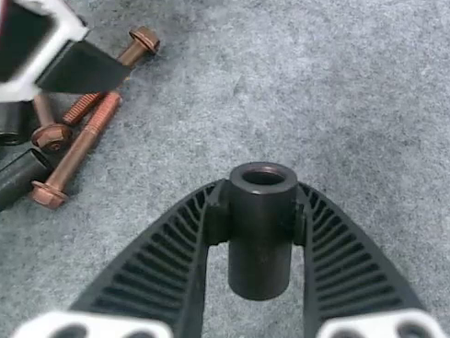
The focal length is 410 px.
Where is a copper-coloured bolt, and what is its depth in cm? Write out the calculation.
Position in the image: (47, 193)
Opposite edges: (38, 203), (113, 116)
Span in the image = sqrt((113 - 38)**2 + (203 - 116)**2) = 115 px
Real span ~ 6.3 cm
Distance = focal length * real span / span in the image = 410 * 6.3 / 115 = 22.5 cm
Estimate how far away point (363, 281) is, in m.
0.09
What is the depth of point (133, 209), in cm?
23.3
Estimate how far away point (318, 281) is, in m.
0.09
